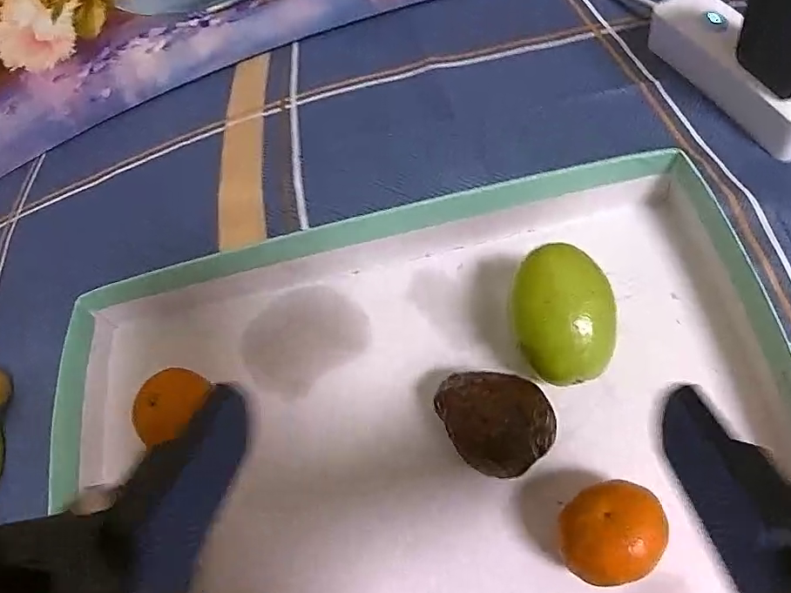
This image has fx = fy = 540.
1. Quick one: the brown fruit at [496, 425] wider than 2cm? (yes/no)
Yes.
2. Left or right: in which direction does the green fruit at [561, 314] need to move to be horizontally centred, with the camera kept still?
Left.
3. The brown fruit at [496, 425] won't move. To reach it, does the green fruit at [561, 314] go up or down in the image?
Down.
